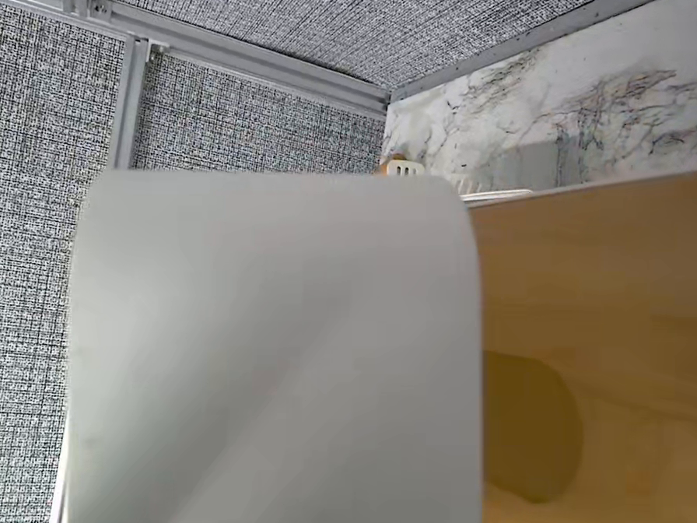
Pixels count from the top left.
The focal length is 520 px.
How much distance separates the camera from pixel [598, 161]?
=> around 19.5 inches
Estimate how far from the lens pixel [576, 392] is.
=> around 5.6 inches
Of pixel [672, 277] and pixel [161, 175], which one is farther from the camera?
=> pixel [672, 277]
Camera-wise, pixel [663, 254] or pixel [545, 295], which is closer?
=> pixel [663, 254]
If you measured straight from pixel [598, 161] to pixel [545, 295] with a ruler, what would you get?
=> around 15.3 inches
